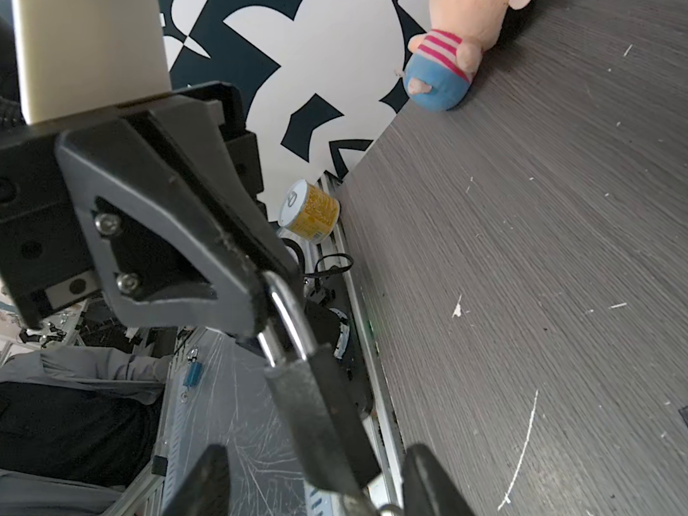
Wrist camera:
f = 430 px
Q: The held padlock near 322,415 is how far from the spot at 404,414?
A: Approximately 32.6 centimeters.
Q: Please report the distance between the lens and the spot at 516,81.
A: 44.4 centimeters.
Q: What's the distance between the spot at 275,29 and the spot at 57,251?
A: About 53.4 centimeters.
Q: Is the spot at 57,251 farther from the camera than the held padlock near 322,415, or is it the other way around?
A: Looks like the spot at 57,251.
Q: How far into the scene is the spot at 305,398, counting from the camera?
A: 9.8 centimeters from the camera.
Q: What's the camera's distance to the spot at 275,29?
A: Approximately 57.6 centimeters.
Q: What's the range from the camera to the spot at 404,414?
A: I'd say 40.2 centimeters.
Q: What is the Euclidean distance between the spot at 516,81 and the spot at 315,354?
A: 43.8 centimeters
